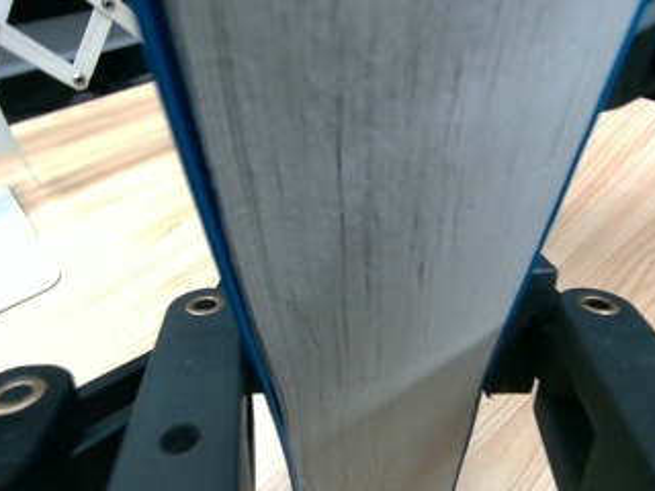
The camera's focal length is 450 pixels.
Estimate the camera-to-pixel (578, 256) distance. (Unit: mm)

approximately 256 mm

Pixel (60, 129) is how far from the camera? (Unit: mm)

approximately 405 mm

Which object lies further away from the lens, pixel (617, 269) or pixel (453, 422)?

pixel (617, 269)

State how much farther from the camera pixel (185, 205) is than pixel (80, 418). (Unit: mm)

approximately 246 mm

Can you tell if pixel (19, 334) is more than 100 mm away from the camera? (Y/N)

Y

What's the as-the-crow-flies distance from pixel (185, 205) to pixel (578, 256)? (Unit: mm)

approximately 254 mm

